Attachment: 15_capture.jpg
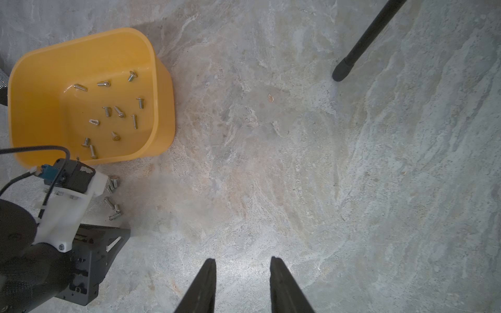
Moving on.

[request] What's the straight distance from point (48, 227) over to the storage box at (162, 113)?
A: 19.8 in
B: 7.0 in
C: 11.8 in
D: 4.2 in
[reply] B: 7.0 in
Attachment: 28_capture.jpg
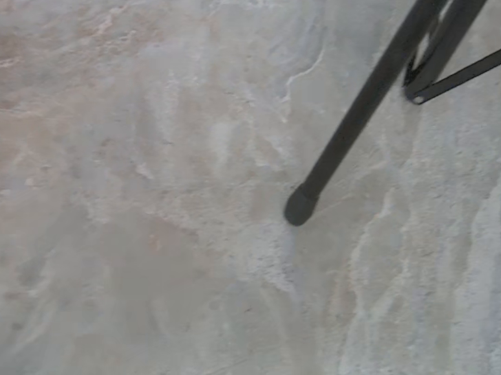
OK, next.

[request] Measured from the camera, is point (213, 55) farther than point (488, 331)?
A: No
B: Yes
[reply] B: Yes
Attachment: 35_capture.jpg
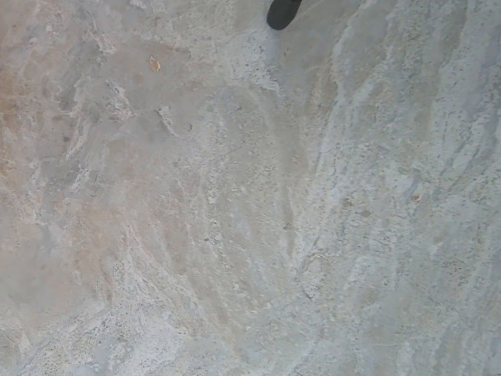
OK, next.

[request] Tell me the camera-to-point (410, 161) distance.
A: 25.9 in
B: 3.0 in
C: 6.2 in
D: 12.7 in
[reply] D: 12.7 in
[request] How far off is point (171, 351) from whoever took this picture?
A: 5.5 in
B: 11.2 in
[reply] B: 11.2 in
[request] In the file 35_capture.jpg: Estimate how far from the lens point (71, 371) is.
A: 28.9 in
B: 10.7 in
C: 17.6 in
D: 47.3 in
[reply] B: 10.7 in
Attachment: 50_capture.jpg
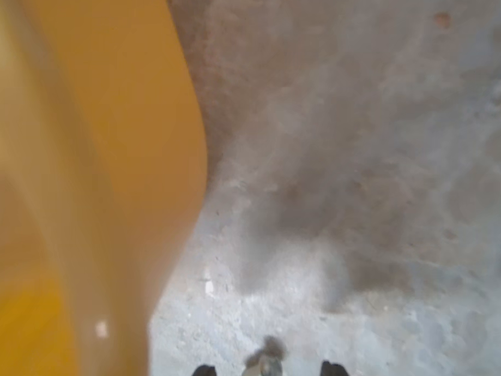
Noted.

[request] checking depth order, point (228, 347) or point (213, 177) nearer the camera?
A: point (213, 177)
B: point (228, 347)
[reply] A: point (213, 177)
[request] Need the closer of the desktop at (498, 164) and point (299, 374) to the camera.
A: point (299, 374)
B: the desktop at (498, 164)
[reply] B: the desktop at (498, 164)
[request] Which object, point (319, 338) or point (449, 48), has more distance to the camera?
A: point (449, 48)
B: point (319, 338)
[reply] B: point (319, 338)
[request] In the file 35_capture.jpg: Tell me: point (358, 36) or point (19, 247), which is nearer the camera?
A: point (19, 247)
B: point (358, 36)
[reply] A: point (19, 247)
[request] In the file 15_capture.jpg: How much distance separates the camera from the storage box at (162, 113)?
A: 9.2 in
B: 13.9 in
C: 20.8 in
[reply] A: 9.2 in
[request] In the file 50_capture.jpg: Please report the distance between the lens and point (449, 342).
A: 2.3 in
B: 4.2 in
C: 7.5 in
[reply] B: 4.2 in
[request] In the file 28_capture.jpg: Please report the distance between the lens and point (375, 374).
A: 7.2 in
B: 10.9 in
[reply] B: 10.9 in
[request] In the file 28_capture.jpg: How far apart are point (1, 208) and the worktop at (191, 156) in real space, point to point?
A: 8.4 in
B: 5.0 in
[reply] B: 5.0 in
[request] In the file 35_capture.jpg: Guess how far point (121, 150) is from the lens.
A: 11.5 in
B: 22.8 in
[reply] A: 11.5 in
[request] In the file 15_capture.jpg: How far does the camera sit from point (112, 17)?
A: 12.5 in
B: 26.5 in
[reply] A: 12.5 in
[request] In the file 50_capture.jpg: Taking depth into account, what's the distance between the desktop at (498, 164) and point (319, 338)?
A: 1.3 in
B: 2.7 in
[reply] B: 2.7 in
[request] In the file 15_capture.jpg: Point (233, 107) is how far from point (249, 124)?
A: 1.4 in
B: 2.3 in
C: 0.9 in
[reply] A: 1.4 in
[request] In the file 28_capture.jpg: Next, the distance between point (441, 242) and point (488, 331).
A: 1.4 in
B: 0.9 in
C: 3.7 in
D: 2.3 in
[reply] D: 2.3 in
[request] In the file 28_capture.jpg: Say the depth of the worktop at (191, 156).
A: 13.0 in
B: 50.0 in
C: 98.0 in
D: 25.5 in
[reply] A: 13.0 in
